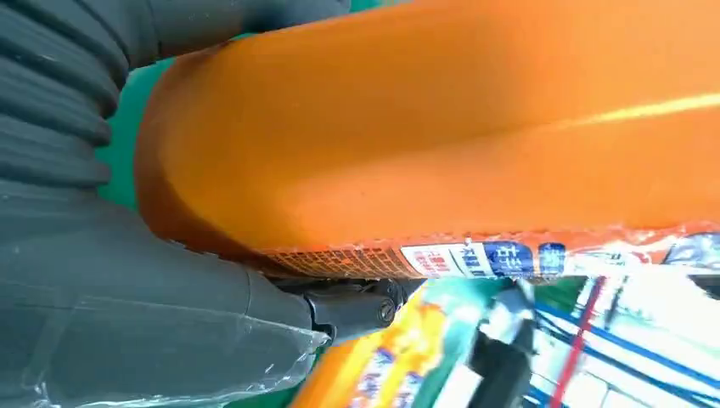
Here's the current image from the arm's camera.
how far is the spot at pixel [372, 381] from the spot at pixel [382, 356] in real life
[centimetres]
2.7 cm
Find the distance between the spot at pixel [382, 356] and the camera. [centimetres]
39.8 cm
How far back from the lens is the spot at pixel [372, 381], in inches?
15.4 in
